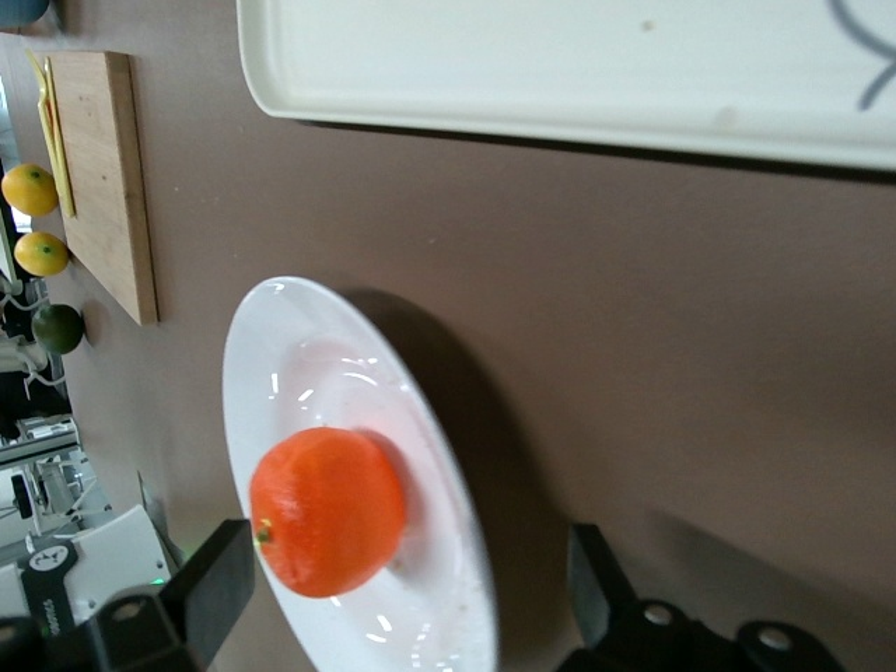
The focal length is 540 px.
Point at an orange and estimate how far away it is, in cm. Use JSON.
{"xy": [329, 510], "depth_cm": 21.7}
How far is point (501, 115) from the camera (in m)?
0.171
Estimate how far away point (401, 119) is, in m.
0.202
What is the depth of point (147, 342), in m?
0.580
